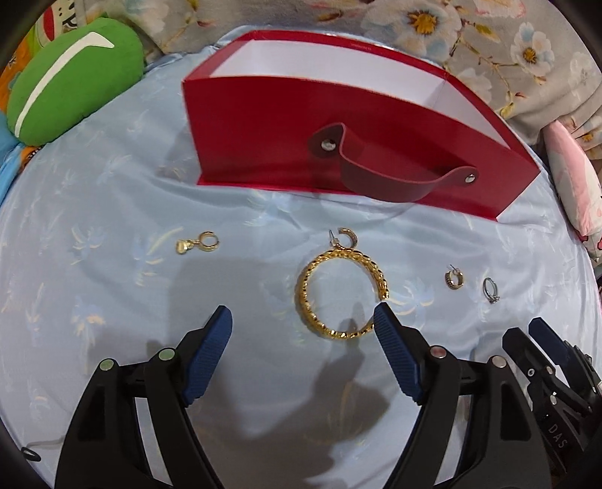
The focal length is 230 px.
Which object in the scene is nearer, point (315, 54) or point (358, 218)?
point (358, 218)

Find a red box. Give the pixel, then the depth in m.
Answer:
[338,124], 0.124 m

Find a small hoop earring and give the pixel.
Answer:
(454, 280)

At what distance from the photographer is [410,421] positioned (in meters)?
0.102

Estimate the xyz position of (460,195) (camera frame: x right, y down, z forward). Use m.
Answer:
(0.150, -0.046, 0.178)

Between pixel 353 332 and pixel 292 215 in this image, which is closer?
pixel 353 332

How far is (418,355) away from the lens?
0.231 ft

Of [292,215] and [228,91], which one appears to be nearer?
[228,91]

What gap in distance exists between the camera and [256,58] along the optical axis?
25.9 cm

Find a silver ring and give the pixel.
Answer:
[490, 290]

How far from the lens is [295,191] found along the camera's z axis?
0.180m

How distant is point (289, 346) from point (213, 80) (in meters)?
0.159

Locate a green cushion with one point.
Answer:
[71,79]

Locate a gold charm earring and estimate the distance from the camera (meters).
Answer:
(199, 242), 0.149 meters

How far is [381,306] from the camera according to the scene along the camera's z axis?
107mm

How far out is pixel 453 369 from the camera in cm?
5.8

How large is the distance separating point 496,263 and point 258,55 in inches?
15.99

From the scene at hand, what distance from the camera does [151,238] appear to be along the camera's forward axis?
5.73 inches

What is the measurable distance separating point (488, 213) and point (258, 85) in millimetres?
259

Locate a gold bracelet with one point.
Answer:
(340, 297)

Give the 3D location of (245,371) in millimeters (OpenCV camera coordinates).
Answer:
(-31, 70, 113)

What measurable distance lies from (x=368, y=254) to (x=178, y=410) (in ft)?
0.478

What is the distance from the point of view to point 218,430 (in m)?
0.091
